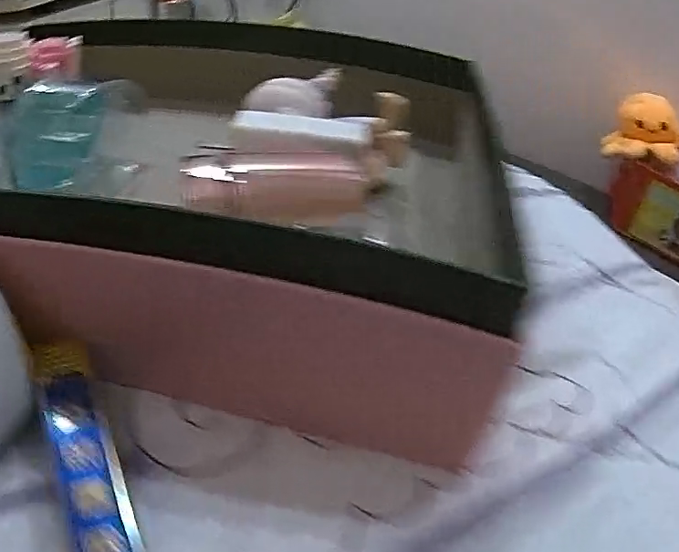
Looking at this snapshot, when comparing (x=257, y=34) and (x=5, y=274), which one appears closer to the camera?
(x=5, y=274)

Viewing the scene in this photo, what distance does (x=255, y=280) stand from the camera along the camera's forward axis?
123mm

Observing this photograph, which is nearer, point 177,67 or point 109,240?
point 109,240

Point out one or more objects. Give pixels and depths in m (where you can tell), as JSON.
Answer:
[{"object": "blue box", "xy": [94, 503], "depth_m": 0.102}, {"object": "red box", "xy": [678, 192]}]

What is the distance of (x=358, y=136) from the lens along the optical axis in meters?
0.21

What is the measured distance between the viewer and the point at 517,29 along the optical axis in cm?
112.8

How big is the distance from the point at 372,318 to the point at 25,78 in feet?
0.61

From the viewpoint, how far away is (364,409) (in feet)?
0.45

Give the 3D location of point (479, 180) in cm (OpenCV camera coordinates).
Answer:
(5.3, -3.8, 20.7)

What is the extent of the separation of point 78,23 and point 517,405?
0.34 metres

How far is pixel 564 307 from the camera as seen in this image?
0.708ft

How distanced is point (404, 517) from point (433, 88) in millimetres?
253

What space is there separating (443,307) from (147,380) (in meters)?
0.08

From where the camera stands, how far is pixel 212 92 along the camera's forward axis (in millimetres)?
333

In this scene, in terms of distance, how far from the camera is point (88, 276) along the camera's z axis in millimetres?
129

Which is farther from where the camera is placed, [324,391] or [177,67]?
[177,67]

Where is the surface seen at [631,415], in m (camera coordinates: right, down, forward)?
(0.103, 0.040, 0.173)

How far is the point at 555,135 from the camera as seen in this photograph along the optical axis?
1216 mm
